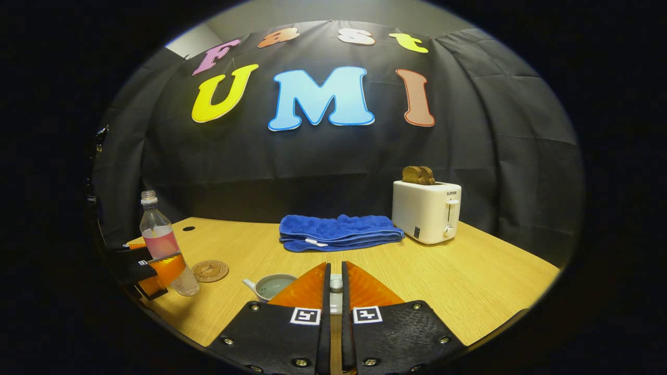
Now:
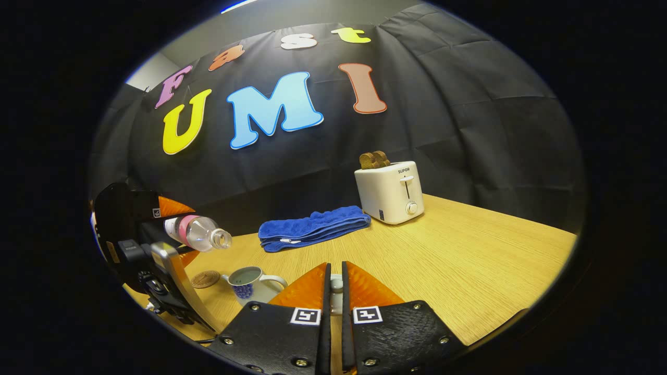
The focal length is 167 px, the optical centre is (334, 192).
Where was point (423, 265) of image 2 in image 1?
[458, 289]
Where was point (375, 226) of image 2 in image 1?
[407, 242]
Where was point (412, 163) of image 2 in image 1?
[459, 188]
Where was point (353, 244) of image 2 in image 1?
[386, 257]
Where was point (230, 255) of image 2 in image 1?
[242, 245]
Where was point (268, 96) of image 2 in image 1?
[319, 83]
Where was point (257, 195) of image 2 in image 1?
[285, 184]
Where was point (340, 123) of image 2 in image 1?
[388, 129]
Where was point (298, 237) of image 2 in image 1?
[326, 240]
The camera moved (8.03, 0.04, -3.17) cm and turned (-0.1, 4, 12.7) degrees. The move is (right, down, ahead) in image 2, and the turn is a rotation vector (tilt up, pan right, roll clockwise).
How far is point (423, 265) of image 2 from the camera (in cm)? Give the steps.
Match in image 1: (458, 289)
Lens distortion: too large to triangulate
Depth ≈ 21.5 cm
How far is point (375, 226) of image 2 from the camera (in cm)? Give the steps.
Match in image 1: (407, 242)
Lens distortion: too large to triangulate
Depth ≈ 45.5 cm
